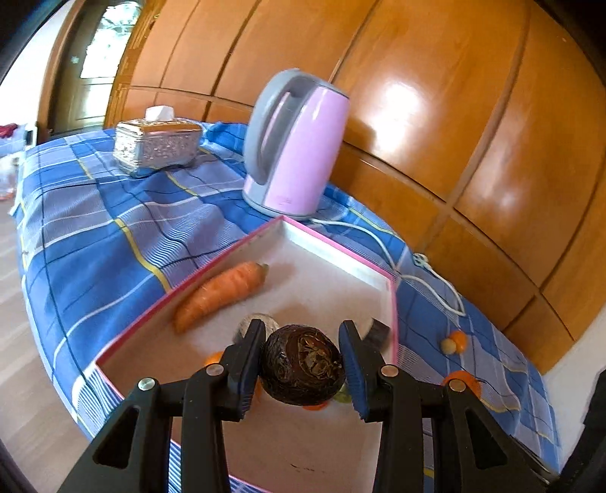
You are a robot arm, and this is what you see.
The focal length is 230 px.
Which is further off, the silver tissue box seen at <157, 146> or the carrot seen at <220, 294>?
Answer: The silver tissue box
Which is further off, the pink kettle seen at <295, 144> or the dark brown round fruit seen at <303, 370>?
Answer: The pink kettle
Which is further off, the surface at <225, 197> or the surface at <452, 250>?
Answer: The surface at <452, 250>
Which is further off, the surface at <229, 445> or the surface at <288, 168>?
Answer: The surface at <288, 168>
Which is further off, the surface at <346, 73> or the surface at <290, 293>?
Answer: The surface at <346, 73>
